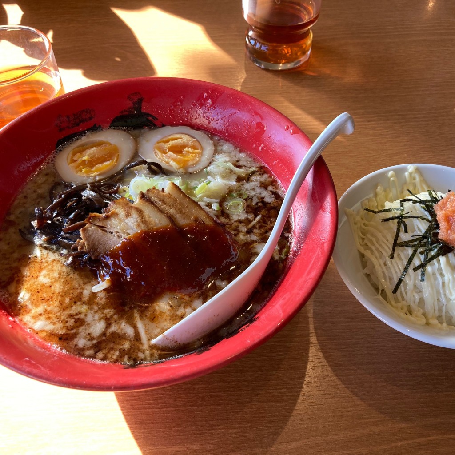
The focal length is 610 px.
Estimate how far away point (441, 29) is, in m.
0.532
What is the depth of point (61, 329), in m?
0.330
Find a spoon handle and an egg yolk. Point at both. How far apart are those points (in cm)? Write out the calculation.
Spoon handle: at (302, 172), depth ≈ 34.4 cm
Egg yolk: at (93, 158), depth ≈ 40.2 cm
Offset in the image plane ≈ 13.2 cm
Depth offset = 40.2 - 34.4 = 5.8 cm
Distance = √(offset in the image plane² + depth offset²) = √(13.2² + 5.8²) = 14.4 cm
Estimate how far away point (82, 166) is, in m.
0.399
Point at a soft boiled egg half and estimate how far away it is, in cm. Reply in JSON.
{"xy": [95, 156], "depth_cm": 40.3}
